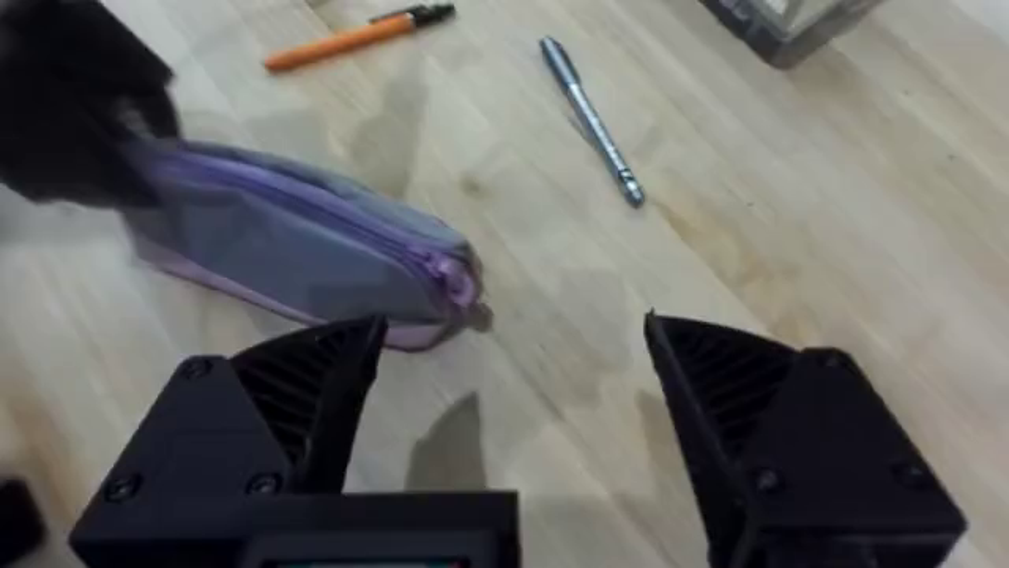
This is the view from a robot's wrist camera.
Operator: How long would the bag at pixel (264,227) be if I held it up to a ruler? Answer in a sentence.
Robot: At its longest, the bag at pixel (264,227) measures roughly 18.5 centimeters.
Operator: Pick the farther one: the bag at pixel (264,227) or the silvery-grey pen at pixel (555,56). Answer in a sentence.
Robot: Given the bag at pixel (264,227) and the silvery-grey pen at pixel (555,56), the farther one from the lens is the silvery-grey pen.
Operator: Please estimate how far the orange pen at pixel (394,24) lies from the bag at pixel (264,227). Answer in a sentence.
Robot: The estimated distance from the bag at pixel (264,227) to the orange pen at pixel (394,24) is 20.3 centimeters.
